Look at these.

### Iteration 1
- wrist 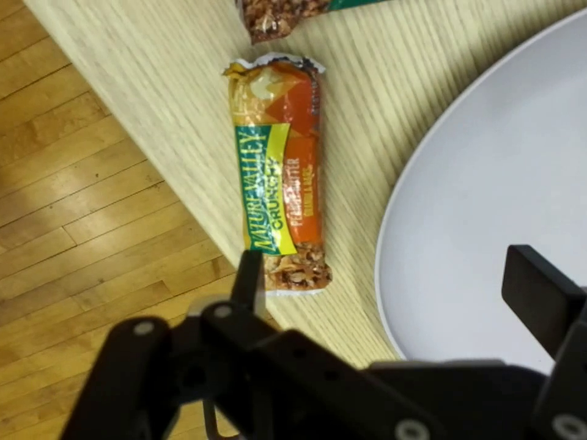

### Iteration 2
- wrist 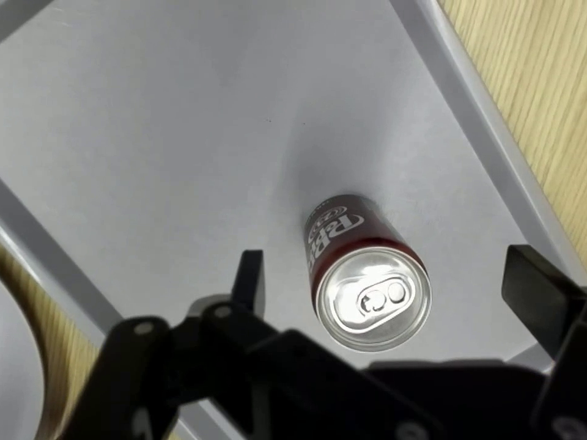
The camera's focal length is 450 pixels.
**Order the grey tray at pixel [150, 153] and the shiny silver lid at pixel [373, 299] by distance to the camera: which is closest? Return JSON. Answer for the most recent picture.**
{"estimate": "shiny silver lid"}

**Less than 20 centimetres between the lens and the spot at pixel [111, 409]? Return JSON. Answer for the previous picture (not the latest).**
{"estimate": true}

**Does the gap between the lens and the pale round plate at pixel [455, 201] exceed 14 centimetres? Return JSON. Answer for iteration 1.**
{"estimate": true}

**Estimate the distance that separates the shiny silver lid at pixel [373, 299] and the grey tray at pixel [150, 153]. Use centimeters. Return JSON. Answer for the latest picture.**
{"estimate_cm": 17}

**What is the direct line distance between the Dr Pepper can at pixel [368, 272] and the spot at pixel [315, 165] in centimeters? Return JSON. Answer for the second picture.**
{"estimate_cm": 11}

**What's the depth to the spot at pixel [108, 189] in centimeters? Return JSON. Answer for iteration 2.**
{"estimate_cm": 30}

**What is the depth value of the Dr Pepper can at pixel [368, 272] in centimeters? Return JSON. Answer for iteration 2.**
{"estimate_cm": 20}

